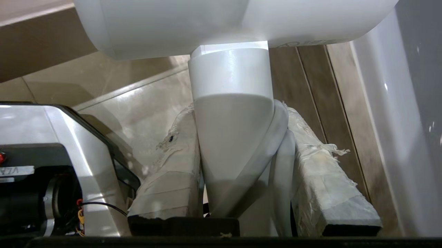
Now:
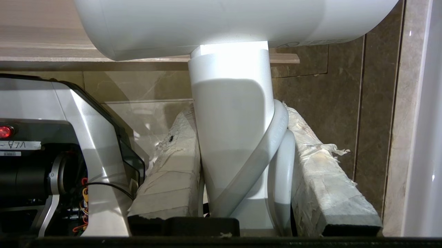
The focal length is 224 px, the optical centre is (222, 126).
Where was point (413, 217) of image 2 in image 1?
[386, 143]
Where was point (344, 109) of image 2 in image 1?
[299, 56]
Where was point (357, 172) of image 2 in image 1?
[325, 114]
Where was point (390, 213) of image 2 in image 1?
[363, 145]
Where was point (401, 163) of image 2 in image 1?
[360, 91]
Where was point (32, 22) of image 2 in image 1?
out of view
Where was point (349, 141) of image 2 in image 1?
[311, 86]
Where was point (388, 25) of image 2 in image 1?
out of view
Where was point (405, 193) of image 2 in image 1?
[374, 122]
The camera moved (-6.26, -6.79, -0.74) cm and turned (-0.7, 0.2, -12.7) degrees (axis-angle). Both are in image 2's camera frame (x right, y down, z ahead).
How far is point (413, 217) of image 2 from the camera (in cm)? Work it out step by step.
Same point in image 1: (386, 143)
Lens distortion: small
With the camera's turn undone = (386, 143) rotated by (0.7, -0.2, 12.7) degrees = (377, 176)
Disparity in y = 176 - 217 = -41 px
Pixels from centre = 176 - 126 = 50 px
Depth = (focal length × move down - pixels from centre × move ahead) / disparity = (224 × (-6.79) - 50 × (-0.74)) / (-41) = (-1520.96 - (-37)) / (-41) = -1483.96 / (-41) = 36.2 cm
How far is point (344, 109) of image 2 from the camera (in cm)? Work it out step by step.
Same point in image 1: (299, 56)
Lens distortion: small
With the camera's turn undone = (299, 56) rotated by (0.7, -0.2, 12.7) degrees = (312, 72)
Disparity in y = 72 - 109 = -37 px
Pixels from centre = 72 - 126 = -54 px
Depth = (focal length × move down - pixels from centre × move ahead) / disparity = (224 × (-6.79) - (-54) × (-0.74)) / (-37) = (-1520.96 - 39.96) / (-37) = -1560.92 / (-37) = 42.2 cm
